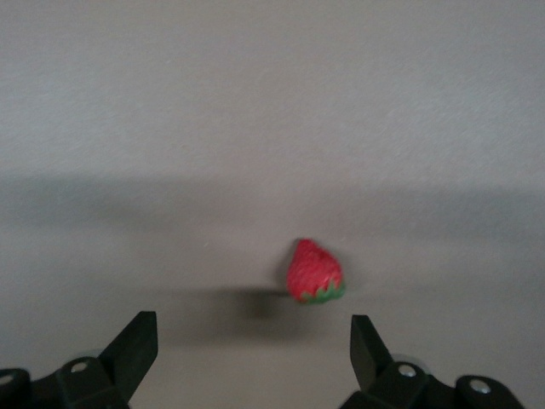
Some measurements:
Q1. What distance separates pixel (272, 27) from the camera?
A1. It's roughly 0.180 m from the lens.

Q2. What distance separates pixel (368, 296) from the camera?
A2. It's roughly 0.200 m from the lens.

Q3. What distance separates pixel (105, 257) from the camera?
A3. It's roughly 0.196 m from the lens.

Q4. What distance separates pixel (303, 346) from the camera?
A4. It's roughly 0.204 m from the lens.

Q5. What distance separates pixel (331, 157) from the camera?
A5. It's roughly 0.190 m from the lens.

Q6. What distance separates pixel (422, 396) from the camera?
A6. It's roughly 0.096 m from the lens.

